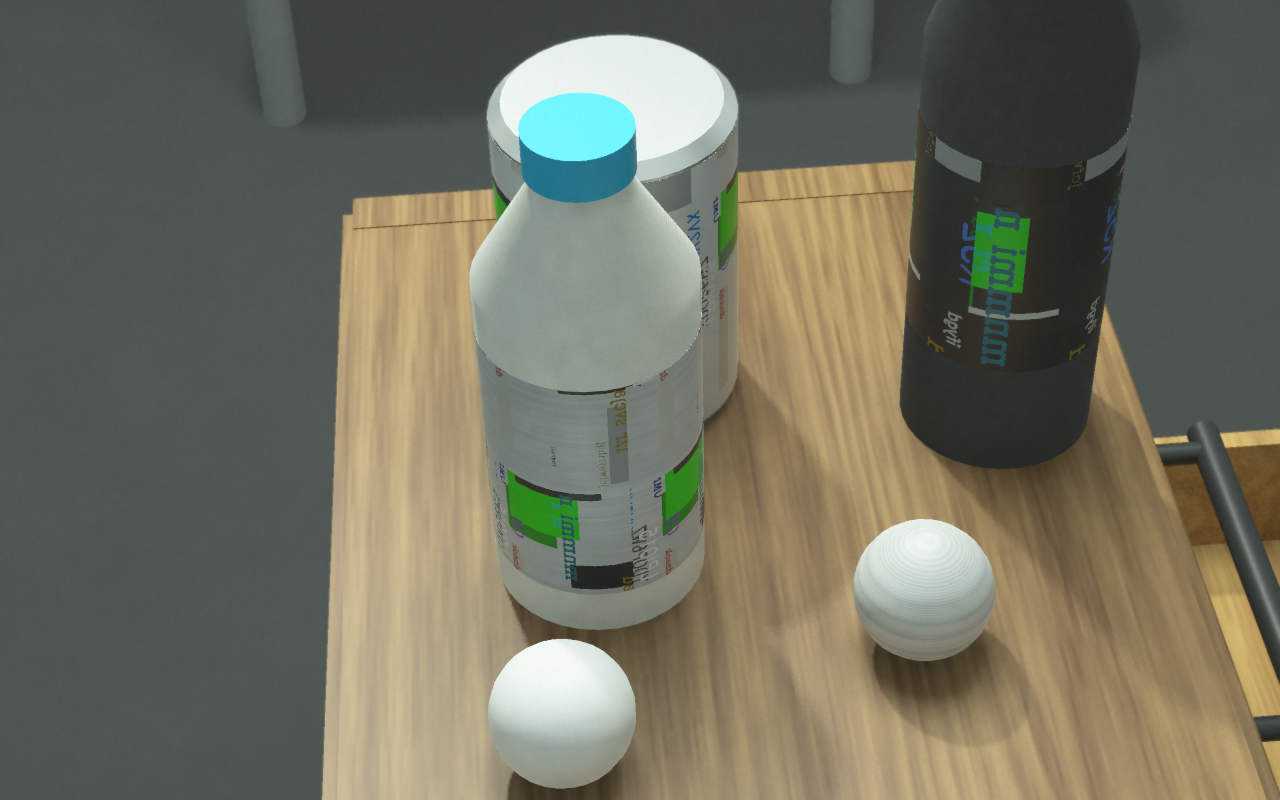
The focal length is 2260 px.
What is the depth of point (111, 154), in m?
1.48
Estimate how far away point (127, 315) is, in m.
1.35
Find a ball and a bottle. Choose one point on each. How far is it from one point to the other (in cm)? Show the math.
Ball: at (562, 713), depth ≈ 58.8 cm
Bottle: at (590, 377), depth ≈ 59.1 cm
Offset in the image plane ≈ 8.8 cm
Depth offset = 59.1 − 58.8 = 0.3 cm
Total distance = √(offset in the image plane² + depth offset²) = √(8.8² + 0.3²) = 8.8 cm
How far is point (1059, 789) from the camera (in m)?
0.61
